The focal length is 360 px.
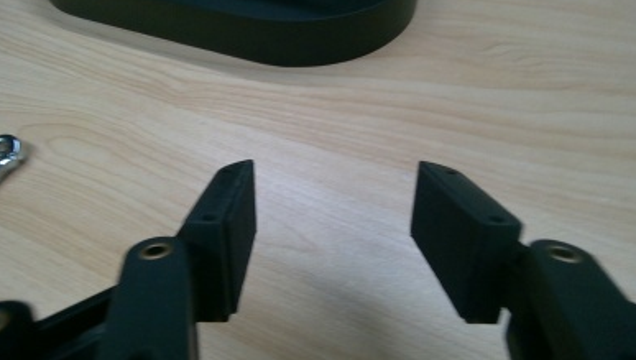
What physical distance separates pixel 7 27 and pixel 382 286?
0.985 feet

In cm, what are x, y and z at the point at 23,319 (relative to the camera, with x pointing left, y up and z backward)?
(4.6, -2.2, -5.4)

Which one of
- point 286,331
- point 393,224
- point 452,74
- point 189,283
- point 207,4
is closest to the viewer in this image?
point 189,283

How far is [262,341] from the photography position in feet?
0.415

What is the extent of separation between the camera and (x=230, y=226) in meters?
0.074

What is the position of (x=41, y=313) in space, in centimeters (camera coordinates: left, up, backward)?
(10.6, -5.1, -13.2)

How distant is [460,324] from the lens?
5.07 inches

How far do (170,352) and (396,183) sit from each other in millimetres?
128

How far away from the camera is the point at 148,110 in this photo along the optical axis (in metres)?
0.190

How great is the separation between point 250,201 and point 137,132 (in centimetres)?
12.0

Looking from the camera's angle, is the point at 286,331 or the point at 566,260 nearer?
the point at 566,260

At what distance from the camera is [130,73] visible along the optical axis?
0.208 metres

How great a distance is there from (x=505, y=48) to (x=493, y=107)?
5.1 cm

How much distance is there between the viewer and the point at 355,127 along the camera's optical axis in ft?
0.591

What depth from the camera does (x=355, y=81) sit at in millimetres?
199

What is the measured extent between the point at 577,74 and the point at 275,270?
0.630 ft

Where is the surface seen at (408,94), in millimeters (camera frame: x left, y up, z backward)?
(-48, 46, -192)

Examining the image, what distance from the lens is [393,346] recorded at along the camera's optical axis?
0.411 feet

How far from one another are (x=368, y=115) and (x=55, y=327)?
155 millimetres

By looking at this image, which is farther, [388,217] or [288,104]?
[288,104]

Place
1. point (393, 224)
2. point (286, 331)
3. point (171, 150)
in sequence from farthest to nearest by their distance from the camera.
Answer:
point (171, 150) → point (393, 224) → point (286, 331)

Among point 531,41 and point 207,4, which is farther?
point 207,4

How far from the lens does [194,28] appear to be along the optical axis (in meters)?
0.206
